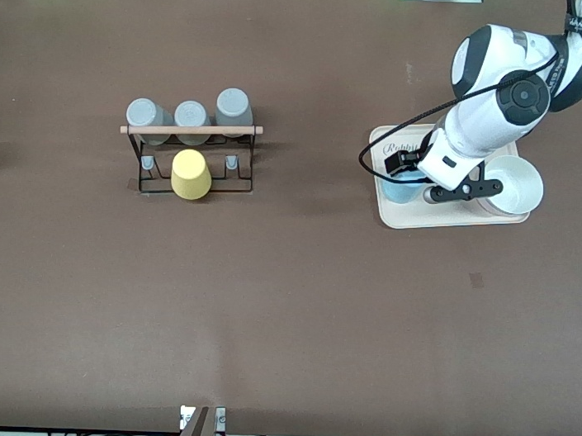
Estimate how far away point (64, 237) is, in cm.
107.8
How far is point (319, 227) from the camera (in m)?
1.082
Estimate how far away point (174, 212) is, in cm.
109.5
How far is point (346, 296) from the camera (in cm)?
103.6
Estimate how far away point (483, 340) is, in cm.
100.9
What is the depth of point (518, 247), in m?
1.069
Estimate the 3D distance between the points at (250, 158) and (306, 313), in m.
0.331
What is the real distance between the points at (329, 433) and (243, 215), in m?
0.427
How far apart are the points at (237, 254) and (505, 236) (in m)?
0.537
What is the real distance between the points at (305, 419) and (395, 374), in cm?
18.4
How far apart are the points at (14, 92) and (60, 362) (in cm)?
57.9
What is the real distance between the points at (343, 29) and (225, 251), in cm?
58.1
